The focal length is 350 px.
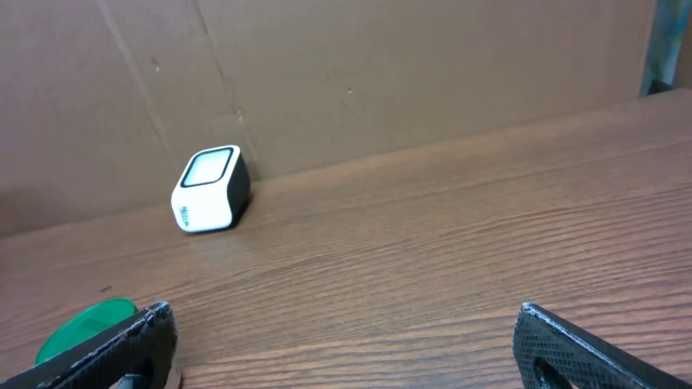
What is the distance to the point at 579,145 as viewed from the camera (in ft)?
1.605

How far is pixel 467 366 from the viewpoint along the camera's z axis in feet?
0.825

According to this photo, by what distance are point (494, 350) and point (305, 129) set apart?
1.485ft

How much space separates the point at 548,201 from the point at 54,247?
2.502 ft

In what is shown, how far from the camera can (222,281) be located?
1.338 ft

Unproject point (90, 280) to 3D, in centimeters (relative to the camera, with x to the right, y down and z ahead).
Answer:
(-34.7, 12.0, 47.8)

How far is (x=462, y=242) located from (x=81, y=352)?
352 mm

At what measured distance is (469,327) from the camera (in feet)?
0.913

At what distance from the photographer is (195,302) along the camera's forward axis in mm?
386

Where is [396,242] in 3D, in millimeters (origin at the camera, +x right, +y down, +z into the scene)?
(60, 56, 395)

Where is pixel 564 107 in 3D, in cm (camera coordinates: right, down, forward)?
(37.4, -14.4, 58.6)

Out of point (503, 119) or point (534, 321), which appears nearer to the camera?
point (534, 321)

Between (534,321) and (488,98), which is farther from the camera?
(488,98)

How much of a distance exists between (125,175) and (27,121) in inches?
6.92

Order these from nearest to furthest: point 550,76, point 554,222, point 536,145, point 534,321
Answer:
point 534,321 < point 554,222 < point 536,145 < point 550,76

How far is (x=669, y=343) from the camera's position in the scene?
0.234 meters

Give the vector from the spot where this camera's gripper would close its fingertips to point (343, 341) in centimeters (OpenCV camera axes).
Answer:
(0.1, 9.1, 20.0)

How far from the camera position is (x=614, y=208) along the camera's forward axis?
0.360 metres

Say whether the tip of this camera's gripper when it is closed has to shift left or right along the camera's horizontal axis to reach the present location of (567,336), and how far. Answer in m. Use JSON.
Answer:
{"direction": "right", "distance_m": 0.048}

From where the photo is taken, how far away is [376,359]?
0.897ft

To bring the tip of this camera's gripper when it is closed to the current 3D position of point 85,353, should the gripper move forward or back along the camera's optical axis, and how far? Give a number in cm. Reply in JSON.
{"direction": "back", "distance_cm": 3.0}

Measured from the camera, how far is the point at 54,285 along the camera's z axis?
488 mm

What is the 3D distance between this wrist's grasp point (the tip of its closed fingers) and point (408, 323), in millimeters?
222

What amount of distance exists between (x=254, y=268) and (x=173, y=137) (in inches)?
13.21

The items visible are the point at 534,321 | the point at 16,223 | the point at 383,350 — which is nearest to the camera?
the point at 534,321

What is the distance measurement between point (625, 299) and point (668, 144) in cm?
29.7

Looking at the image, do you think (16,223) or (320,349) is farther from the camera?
(16,223)
